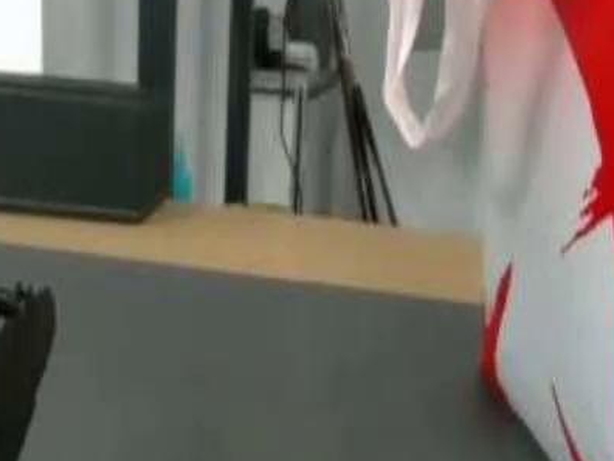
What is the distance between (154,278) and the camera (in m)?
0.605

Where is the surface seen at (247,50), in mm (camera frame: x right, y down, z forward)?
(-117, -263, 1516)

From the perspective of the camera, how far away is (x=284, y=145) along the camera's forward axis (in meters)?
2.052

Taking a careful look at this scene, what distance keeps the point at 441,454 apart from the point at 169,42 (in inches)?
27.53

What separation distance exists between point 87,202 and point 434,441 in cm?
45.0

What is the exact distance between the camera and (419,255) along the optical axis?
74.4 cm

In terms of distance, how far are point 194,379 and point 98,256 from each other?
0.226 meters

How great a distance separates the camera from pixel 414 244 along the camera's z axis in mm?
780

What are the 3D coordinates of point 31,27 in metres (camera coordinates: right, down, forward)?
(-0.315, -0.173, 0.879)

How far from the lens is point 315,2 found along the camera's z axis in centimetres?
266.0

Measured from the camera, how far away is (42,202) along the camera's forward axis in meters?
0.743

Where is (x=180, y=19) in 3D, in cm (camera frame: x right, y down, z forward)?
(-22.9, -28.4, 139.8)

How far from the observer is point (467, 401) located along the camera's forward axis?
0.455 meters

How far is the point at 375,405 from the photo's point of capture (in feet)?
1.450

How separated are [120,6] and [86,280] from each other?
569mm

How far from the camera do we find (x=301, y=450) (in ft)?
1.275
